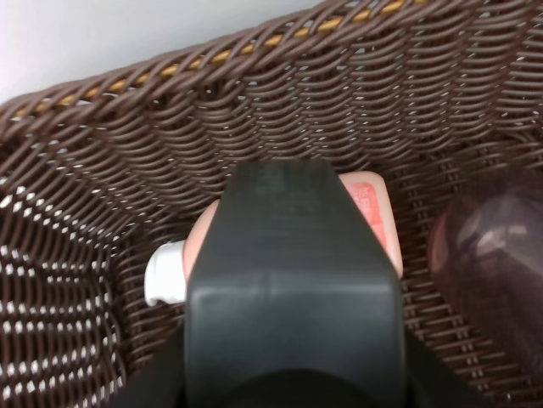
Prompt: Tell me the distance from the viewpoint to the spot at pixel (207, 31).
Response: approximately 29.5 centimetres

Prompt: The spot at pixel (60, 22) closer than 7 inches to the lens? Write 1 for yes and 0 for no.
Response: 0

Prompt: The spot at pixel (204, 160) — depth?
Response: approximately 25.8 centimetres

